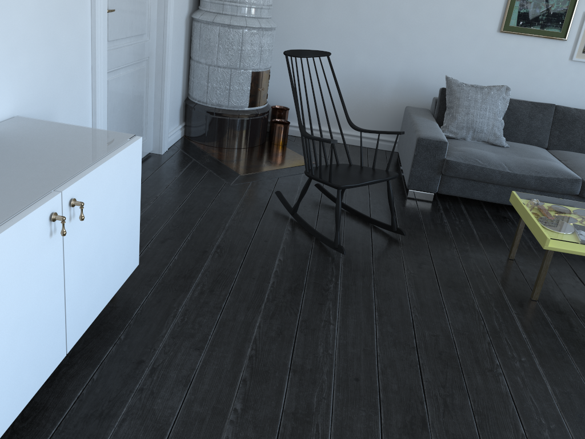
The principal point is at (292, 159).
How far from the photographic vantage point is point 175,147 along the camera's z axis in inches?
164

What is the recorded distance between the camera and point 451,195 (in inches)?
154

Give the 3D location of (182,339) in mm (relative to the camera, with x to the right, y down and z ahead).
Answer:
(-445, 727, 2036)

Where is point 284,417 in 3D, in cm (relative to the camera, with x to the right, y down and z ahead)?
(-3, 89, 174)

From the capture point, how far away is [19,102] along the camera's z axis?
2.14 m

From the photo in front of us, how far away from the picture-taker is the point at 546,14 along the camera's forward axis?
427 centimetres

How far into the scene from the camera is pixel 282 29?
4590mm

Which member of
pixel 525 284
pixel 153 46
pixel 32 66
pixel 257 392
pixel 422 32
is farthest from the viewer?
pixel 422 32

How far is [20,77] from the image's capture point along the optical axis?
212 cm

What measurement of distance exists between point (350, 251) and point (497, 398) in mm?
1113

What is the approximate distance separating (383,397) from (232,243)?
122 cm

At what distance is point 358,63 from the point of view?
4602 millimetres

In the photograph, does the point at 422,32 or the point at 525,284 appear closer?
the point at 525,284

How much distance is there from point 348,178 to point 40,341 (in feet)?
6.00

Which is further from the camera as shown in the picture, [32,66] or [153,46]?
[153,46]

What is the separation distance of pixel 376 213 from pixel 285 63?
1892 mm

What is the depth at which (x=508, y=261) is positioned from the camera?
301 cm

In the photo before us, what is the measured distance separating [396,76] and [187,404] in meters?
3.53

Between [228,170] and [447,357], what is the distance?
218cm

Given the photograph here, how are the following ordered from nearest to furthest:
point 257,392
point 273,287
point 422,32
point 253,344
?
point 257,392
point 253,344
point 273,287
point 422,32

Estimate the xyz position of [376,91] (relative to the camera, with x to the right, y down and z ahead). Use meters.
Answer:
(0.78, -0.63, 4.66)

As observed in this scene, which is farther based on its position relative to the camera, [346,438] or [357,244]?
[357,244]

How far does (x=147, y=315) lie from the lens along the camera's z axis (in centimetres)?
215
